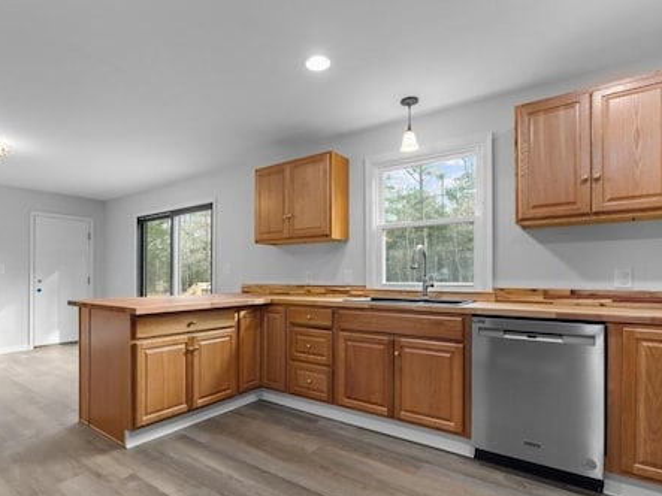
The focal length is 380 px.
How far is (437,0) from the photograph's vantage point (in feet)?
6.49

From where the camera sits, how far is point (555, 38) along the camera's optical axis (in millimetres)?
2350

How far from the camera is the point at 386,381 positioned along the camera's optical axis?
264cm

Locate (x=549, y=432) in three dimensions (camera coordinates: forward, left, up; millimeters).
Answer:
(2147, -1134, -987)

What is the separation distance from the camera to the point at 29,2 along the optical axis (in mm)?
1728

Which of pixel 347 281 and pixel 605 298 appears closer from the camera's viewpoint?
pixel 605 298

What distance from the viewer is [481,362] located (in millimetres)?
2331

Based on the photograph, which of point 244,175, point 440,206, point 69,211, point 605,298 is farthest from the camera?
point 69,211

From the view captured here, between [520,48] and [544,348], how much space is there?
5.57 ft

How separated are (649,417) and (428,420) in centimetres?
105

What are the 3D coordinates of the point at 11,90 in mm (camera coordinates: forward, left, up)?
(2506, 2280, 1120)

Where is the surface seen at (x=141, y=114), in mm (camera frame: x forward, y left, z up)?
(3049, 1586, 1102)

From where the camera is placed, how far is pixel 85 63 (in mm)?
2271

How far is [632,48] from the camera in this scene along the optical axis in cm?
251

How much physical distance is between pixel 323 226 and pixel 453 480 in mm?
2045

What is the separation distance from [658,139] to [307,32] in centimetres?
194

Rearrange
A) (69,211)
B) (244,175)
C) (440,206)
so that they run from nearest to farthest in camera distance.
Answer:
1. (440,206)
2. (244,175)
3. (69,211)

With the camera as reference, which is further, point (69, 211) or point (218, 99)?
point (69, 211)

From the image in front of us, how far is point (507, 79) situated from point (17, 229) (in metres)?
6.10

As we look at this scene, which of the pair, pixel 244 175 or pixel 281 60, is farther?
pixel 244 175

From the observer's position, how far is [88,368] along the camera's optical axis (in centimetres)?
257

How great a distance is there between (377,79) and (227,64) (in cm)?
100

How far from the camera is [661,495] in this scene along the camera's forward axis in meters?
1.96
